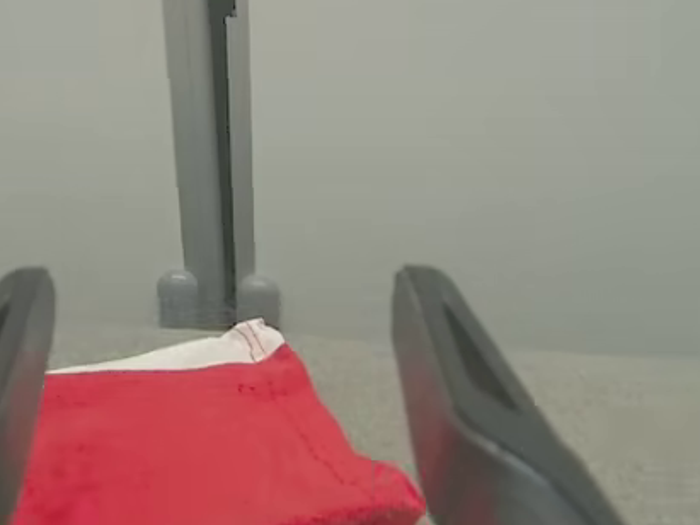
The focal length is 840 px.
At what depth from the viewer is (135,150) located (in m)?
0.704

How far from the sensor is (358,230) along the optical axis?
2.395 feet

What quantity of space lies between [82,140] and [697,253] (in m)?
0.515

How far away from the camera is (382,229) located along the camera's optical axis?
729 millimetres

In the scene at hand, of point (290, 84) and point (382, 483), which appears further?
point (290, 84)

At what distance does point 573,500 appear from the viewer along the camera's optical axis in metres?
0.080

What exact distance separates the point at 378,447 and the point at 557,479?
0.270 meters

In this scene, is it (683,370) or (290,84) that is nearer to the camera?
(683,370)

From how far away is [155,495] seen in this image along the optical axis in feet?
0.941

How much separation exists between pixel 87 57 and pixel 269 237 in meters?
0.220

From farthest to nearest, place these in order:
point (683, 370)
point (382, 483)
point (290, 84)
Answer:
1. point (290, 84)
2. point (683, 370)
3. point (382, 483)

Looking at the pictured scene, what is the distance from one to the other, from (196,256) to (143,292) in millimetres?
64

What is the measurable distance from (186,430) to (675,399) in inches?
8.43

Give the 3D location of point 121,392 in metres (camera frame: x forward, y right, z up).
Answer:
(0.334, -0.093, -0.053)

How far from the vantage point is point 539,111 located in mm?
678

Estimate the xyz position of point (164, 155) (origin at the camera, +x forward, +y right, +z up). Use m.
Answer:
(0.705, -0.160, 0.092)

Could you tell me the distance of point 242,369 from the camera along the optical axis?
36.1 centimetres

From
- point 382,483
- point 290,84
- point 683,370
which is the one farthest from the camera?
point 290,84

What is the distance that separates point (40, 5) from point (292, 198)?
0.265 meters

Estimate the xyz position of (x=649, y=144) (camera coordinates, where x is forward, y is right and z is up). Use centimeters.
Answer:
(68.7, 22.6, 9.3)

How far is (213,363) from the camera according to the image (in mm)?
365

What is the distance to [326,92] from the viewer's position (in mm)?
678
